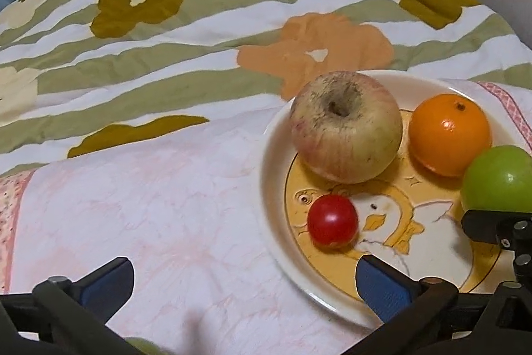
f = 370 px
(1) Is the small red tomato's width bigger than 49 mm? (Y/N)
Solution: N
(2) I want to know how far the flowered quilt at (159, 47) is from the camera.
Solution: 687 mm
